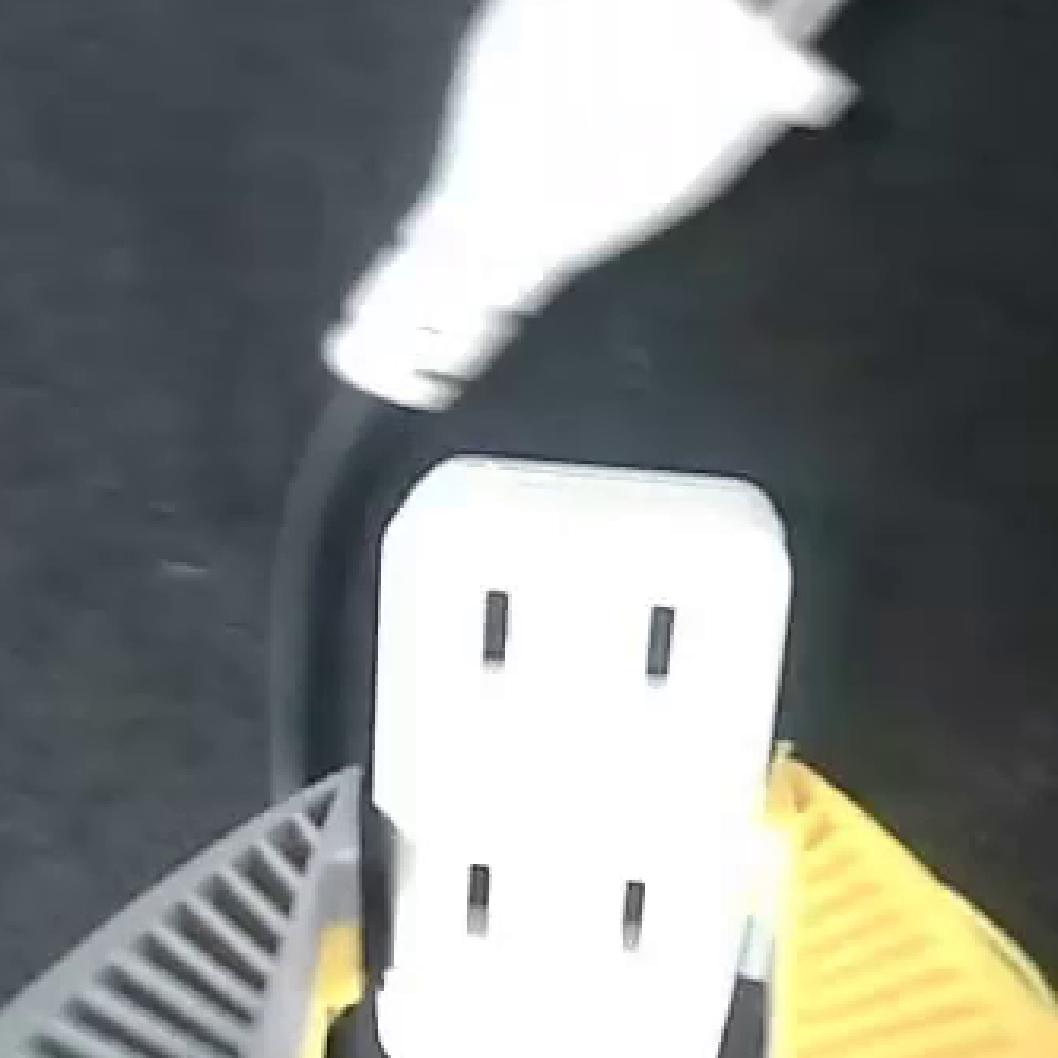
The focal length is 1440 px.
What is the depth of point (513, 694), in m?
0.11
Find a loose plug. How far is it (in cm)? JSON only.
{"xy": [602, 103], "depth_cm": 10.0}
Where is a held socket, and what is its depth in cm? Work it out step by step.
Position in the image: (576, 767)
Endpoints: (374, 785), (761, 808)
Size in the image = sqrt((761 - 374)**2 + (808 - 785)**2) = 388 px
Real size ~ 3.0 cm
Distance = focal length * real size / size in the image = 1440 * 3.0 / 388 = 11.1 cm
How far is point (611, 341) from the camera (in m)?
0.11
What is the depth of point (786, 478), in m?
0.12
